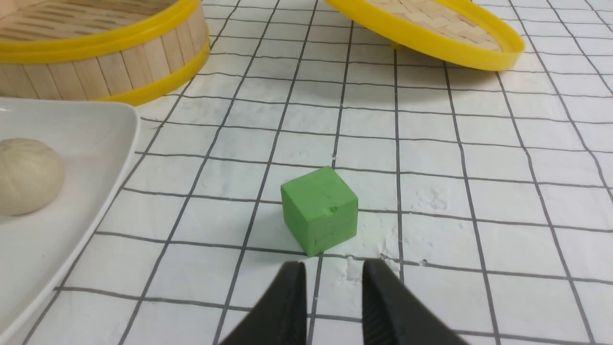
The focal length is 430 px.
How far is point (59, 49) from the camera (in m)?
0.335
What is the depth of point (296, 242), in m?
0.280
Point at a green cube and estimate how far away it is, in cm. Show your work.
Location: (319, 211)
Opposite edges: (304, 175), (338, 244)
Size in the image = sqrt((338 - 304)**2 + (244 - 175)**2) = 77 px
True size ~ 4.9 cm
Depth = focal length * true size / size in the image = 430 * 4.9 / 77 = 27.4 cm
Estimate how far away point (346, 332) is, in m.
0.235
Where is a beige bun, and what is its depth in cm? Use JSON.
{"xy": [26, 175], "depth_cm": 26.4}
